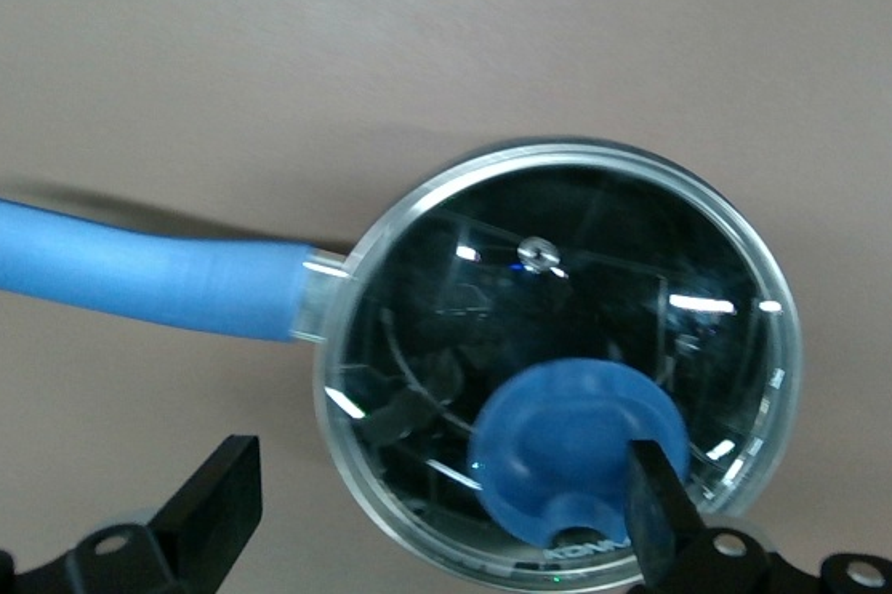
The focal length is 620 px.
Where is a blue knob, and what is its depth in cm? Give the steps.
Pixel: (562, 441)
Opposite edges: (504, 531), (641, 374)
Apparent size = √((641 - 504)² + (531 - 374)²) = 208 px
True size ≈ 6.1 cm
Distance = focal length × true size / apparent size = 620 × 6.1 / 208 = 18.2 cm
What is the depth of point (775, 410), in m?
0.23
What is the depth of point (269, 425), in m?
0.32
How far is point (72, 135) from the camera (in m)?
0.29
